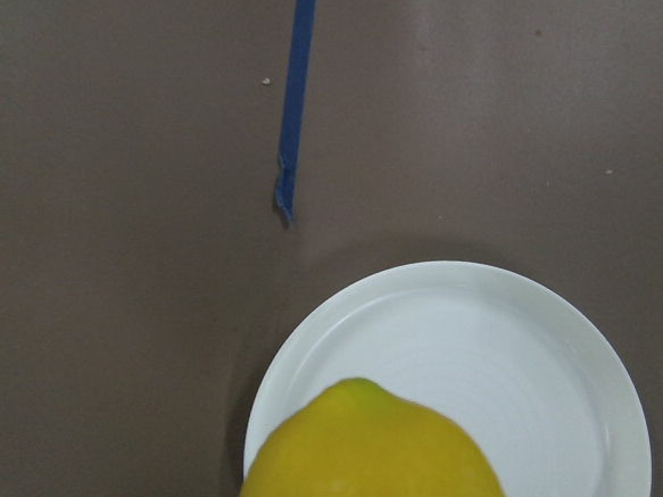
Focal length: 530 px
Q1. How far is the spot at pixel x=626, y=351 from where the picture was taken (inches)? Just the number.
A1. 11.6

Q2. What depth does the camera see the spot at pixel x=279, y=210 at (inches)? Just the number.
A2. 12.0

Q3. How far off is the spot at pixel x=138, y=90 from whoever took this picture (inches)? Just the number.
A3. 12.2

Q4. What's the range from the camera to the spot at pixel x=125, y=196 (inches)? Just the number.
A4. 12.0

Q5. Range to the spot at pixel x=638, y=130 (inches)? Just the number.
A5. 12.3

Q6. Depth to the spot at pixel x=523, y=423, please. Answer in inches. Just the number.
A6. 10.9

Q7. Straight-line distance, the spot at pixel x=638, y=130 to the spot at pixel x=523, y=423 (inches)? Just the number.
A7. 7.2

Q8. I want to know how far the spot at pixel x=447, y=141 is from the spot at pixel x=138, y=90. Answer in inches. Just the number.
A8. 7.3

